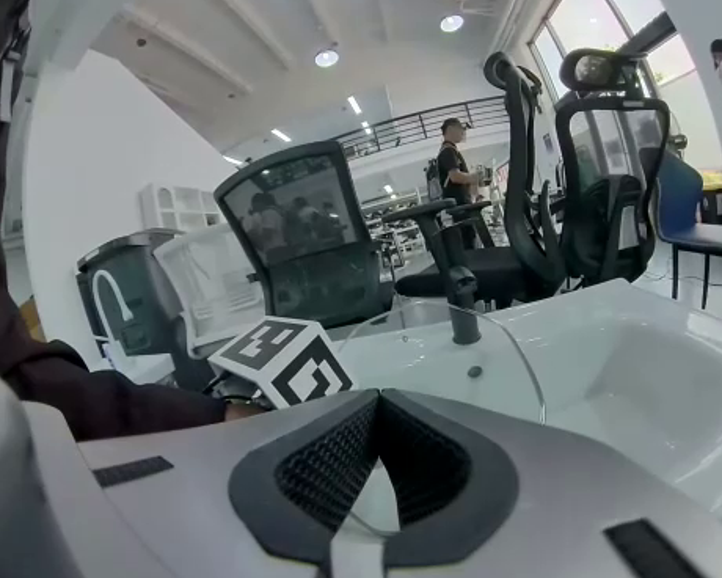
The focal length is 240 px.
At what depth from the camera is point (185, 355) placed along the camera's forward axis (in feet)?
3.28

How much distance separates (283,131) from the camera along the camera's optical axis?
4.93m

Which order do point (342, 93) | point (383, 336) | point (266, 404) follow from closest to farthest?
point (266, 404)
point (383, 336)
point (342, 93)

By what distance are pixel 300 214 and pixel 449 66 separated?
633.6 cm

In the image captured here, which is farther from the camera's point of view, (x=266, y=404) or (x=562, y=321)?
(x=562, y=321)

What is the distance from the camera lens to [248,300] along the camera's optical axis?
103.8cm

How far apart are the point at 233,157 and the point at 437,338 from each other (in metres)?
6.81

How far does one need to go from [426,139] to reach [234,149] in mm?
4761

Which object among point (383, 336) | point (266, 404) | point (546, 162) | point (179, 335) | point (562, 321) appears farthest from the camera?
point (546, 162)

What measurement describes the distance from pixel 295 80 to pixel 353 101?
4.633 ft

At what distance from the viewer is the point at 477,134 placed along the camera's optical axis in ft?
15.27

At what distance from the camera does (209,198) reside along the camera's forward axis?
277.0 cm

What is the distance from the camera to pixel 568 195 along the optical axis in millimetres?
604

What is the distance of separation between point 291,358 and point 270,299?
0.79 metres

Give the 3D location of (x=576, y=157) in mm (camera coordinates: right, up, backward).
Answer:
(678, 409, -508)

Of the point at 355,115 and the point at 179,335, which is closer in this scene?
the point at 179,335

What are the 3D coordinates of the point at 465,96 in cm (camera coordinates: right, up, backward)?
(250.6, 475.7, -444.7)

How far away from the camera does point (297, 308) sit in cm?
85.5

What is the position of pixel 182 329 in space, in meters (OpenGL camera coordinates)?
(-0.848, -0.199, -1.001)

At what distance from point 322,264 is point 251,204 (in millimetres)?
307

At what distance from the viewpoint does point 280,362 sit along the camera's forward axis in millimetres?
144

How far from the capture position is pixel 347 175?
64.7 centimetres
